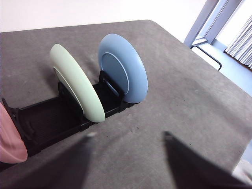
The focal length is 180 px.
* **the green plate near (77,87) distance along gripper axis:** 20.4 cm.
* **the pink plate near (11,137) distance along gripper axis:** 17.8 cm.
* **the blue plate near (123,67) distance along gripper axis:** 30.2 cm.
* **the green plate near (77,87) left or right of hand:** Left.
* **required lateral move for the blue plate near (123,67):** Left.
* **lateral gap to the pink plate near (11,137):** Left by 21.9 cm.
